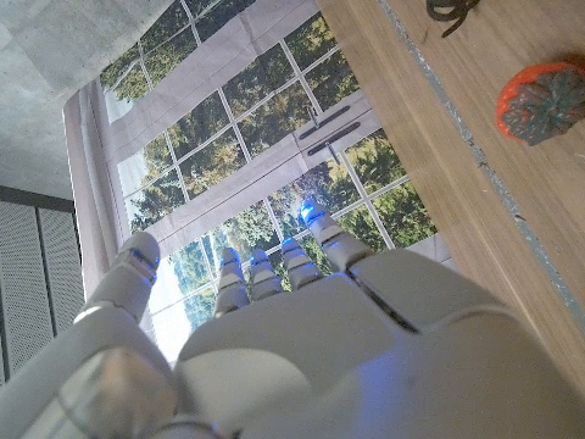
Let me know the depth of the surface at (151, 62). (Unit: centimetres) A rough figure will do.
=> Looks like 82 cm.
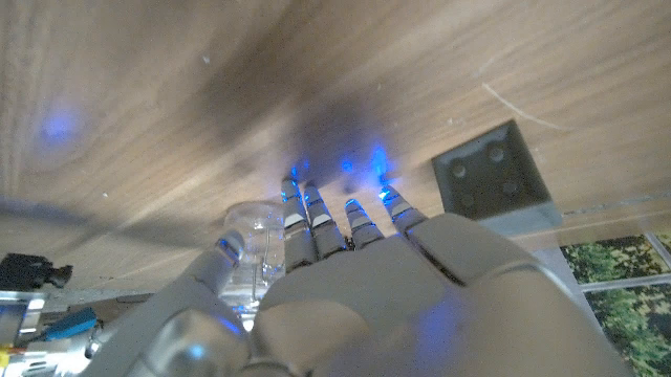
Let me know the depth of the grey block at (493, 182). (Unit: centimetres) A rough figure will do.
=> Looks like 14 cm.
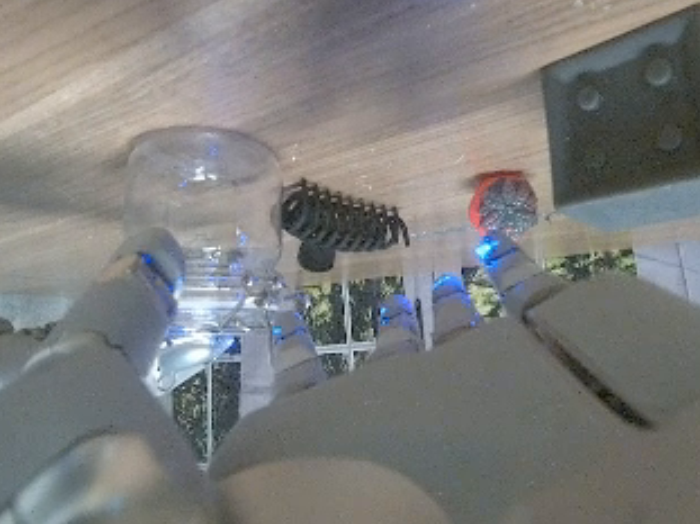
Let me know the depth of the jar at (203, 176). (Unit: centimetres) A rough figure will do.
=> Looks like 23 cm.
